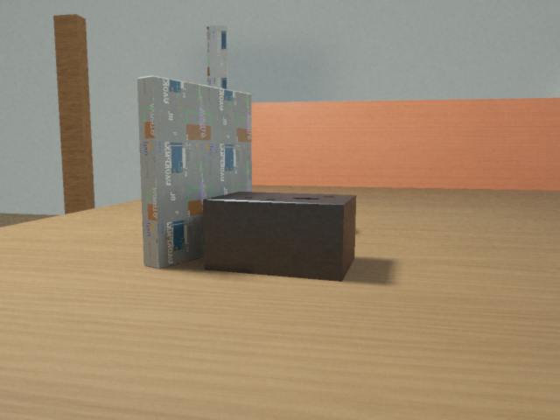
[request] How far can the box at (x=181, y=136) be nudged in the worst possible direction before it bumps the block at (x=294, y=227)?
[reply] 0.006 m
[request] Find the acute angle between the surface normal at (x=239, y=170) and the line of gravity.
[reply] 90°
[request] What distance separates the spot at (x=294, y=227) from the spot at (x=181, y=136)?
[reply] 0.104 m
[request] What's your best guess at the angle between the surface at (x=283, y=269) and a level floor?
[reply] 90°
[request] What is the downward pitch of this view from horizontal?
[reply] 7°
